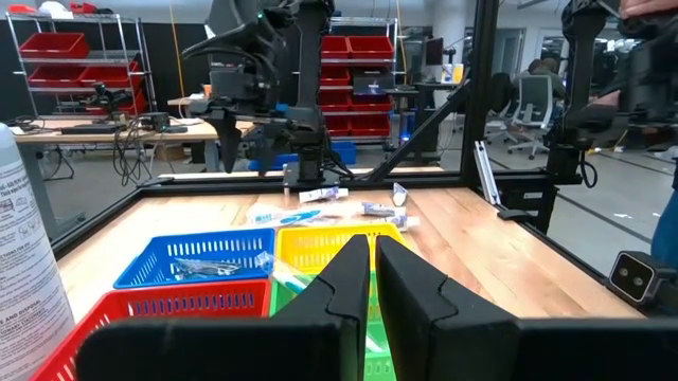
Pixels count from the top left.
Range to pixel [183, 178]? -> 2.6 ft from the camera.
distance camera pixel [457, 30] -> I'd estimate 11.9 ft.
What's the distance from my viewpoint to pixel [416, 233]? -> Pixel [416, 233] sits about 1.8 ft away.
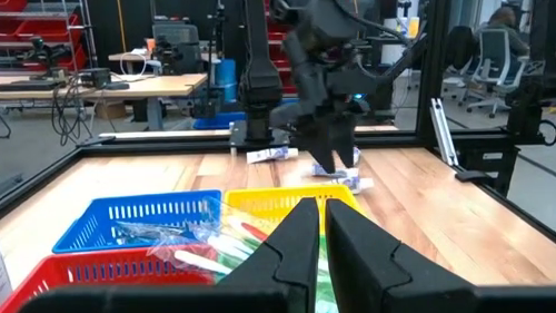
Range to pixel [351, 214]? -> 0.3 ft from the camera.
distance camera pixel [306, 6] -> I'd estimate 1.6 ft.
What's the distance from my viewpoint to pixel [21, 162]? -> Pixel [21, 162] sits about 10.2 ft away.
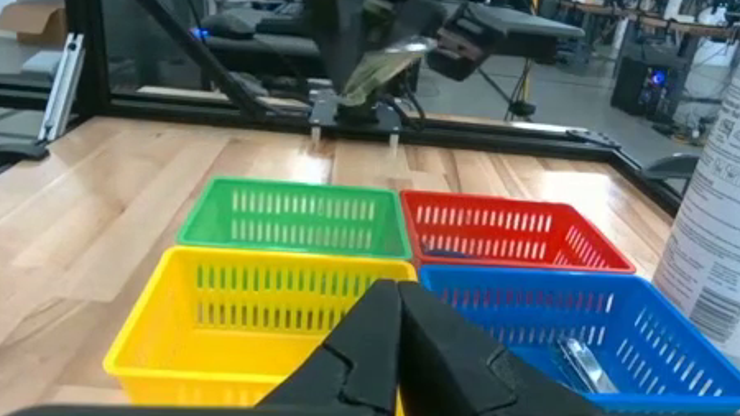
Range to pixel [87, 138]? -> 2.1 ft from the camera.
distance camera pixel [640, 32] -> I'd estimate 16.3 ft.
What's the distance from my viewpoint to pixel [523, 40]? -> Pixel [523, 40] sits about 3.5 ft away.
